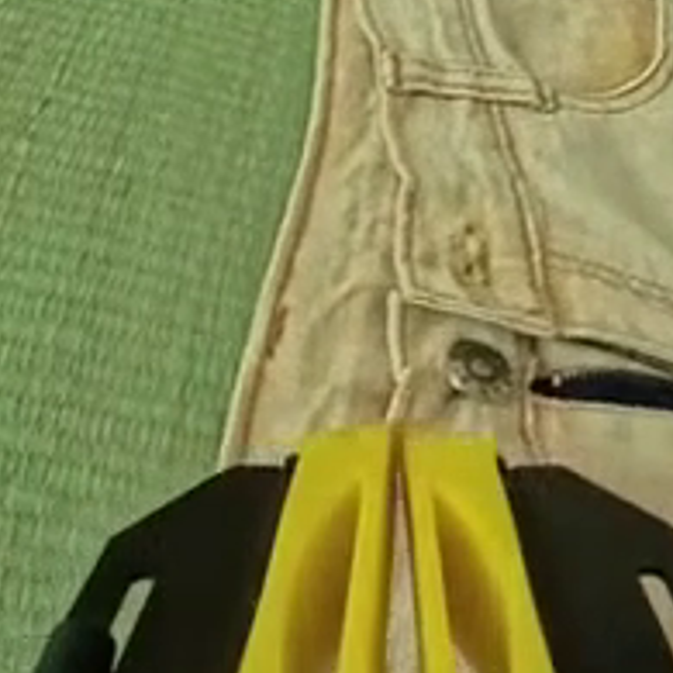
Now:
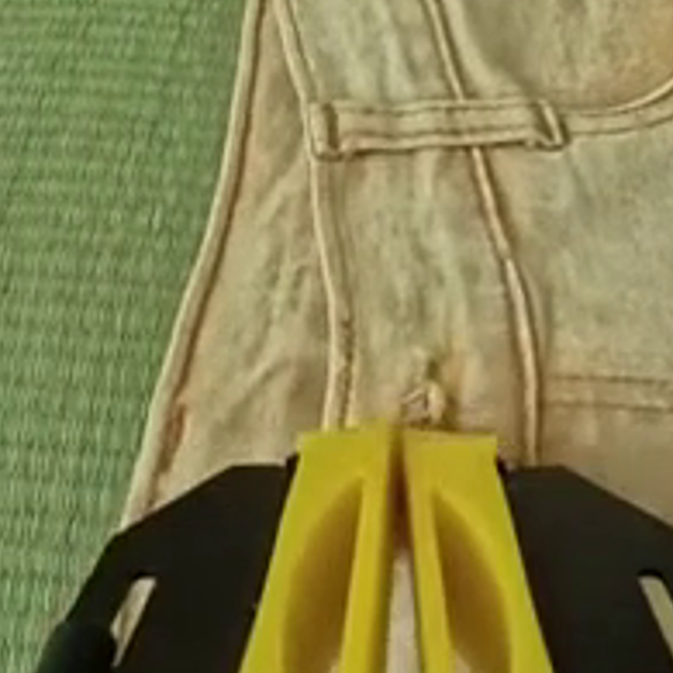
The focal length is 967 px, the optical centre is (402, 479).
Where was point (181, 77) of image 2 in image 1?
[271, 54]
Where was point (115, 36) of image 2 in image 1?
[215, 7]
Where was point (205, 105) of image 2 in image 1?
[292, 80]
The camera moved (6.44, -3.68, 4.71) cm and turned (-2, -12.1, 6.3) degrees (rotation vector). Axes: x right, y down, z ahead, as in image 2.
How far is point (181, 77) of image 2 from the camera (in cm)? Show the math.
In image 1: (271, 54)
Lens distortion: too large to triangulate
Depth ≈ 24.7 cm
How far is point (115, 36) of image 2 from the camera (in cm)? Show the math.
In image 1: (215, 7)
Lens distortion: too large to triangulate
Depth ≈ 25.0 cm
